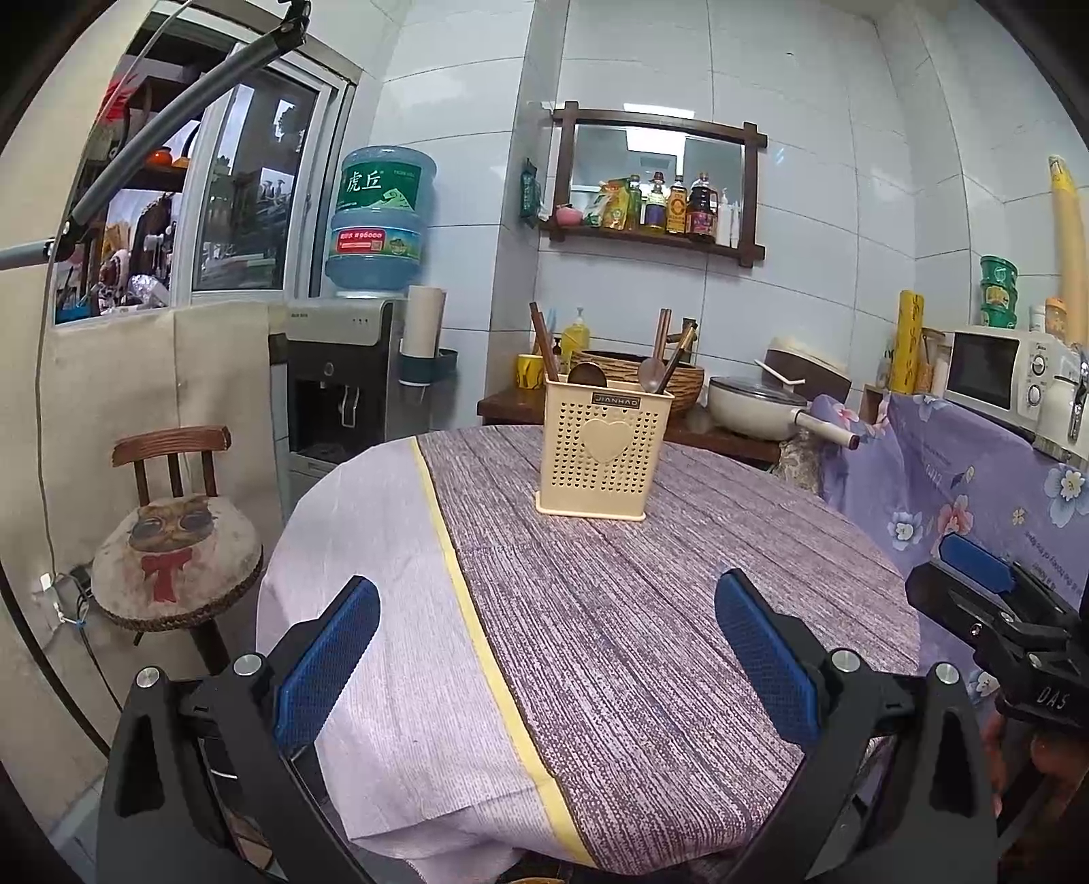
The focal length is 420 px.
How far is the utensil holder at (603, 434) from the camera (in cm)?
47.7
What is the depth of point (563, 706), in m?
0.224
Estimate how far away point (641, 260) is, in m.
1.291
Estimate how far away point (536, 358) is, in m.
1.296
